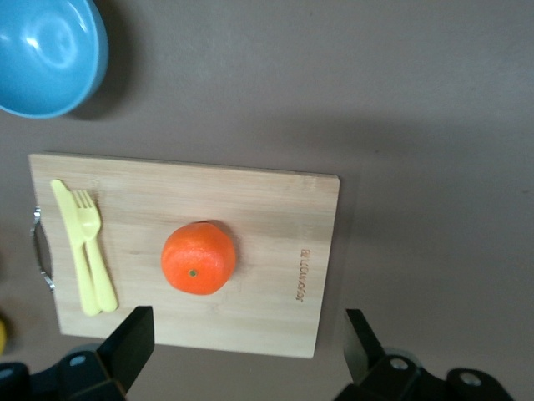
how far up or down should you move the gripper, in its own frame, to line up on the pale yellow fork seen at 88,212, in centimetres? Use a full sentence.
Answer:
The up/down offset of the pale yellow fork seen at 88,212 from the tool axis, in the gripper's own frame, is 3.6 centimeters up.
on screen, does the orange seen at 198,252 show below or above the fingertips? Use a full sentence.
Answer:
In the 2D image, the orange seen at 198,252 is above the fingertips.
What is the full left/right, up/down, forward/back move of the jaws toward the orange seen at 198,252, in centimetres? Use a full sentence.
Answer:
The move that takes the tool tip to the orange seen at 198,252, in its own frame, is 5.8 centimeters to the left, 0.3 centimeters up and 14.8 centimeters forward.
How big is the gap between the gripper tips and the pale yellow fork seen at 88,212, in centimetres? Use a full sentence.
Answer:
The straight-line distance between the gripper tips and the pale yellow fork seen at 88,212 is 27.5 centimeters.
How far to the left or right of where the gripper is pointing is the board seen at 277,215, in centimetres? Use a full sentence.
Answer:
Seen from the wrist camera, the board seen at 277,215 is offset from the fingertips by 1.8 centimeters to the right.
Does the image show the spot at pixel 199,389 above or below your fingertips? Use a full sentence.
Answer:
In the image, the spot at pixel 199,389 is below the fingertips.
